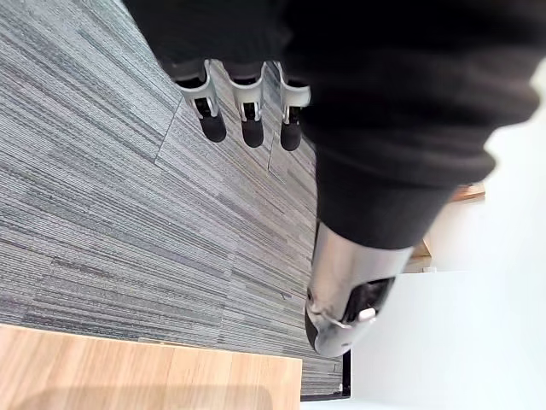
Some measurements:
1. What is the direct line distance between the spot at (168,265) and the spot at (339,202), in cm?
Estimated: 72.6 centimeters.
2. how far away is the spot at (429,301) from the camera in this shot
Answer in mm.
It's roughly 1269 millimeters from the lens.
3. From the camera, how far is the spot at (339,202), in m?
Close to 0.066 meters.
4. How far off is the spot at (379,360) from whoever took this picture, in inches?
Looks like 51.2 inches.
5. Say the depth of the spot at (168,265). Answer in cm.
Roughly 70.3 centimeters from the viewpoint.
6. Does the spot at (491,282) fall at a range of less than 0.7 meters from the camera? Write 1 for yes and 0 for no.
0
